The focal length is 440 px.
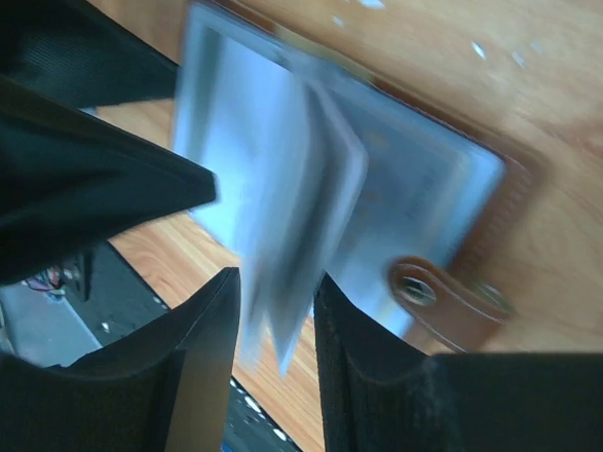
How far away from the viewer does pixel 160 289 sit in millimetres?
291

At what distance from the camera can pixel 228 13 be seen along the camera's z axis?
0.18 m

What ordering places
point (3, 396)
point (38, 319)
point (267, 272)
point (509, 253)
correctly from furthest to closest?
1. point (38, 319)
2. point (267, 272)
3. point (509, 253)
4. point (3, 396)

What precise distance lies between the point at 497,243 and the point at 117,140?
0.12 metres

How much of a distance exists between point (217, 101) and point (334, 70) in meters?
0.05

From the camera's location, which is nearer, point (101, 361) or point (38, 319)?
point (101, 361)

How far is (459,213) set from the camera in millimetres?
129

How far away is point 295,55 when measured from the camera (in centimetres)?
15.8

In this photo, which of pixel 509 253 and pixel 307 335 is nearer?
pixel 509 253

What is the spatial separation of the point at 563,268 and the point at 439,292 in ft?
0.11

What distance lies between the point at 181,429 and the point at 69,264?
1.118 feet

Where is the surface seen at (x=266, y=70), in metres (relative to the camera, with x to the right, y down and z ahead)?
(-0.013, -0.057, 0.161)

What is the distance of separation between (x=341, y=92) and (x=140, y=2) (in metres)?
0.13

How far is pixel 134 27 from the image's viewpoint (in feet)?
0.73

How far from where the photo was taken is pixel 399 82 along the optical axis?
139 mm

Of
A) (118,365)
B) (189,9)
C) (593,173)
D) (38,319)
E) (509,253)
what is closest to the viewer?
(118,365)

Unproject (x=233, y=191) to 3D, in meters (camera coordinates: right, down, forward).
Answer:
(-0.029, -0.015, 0.189)

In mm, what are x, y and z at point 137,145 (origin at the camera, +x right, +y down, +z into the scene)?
(-49, -24, 131)

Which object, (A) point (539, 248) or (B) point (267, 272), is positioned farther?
(B) point (267, 272)

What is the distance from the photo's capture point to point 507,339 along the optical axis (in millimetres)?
141

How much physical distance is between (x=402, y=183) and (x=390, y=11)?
5.2 cm

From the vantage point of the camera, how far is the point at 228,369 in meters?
0.12

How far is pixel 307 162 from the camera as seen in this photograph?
0.15 meters
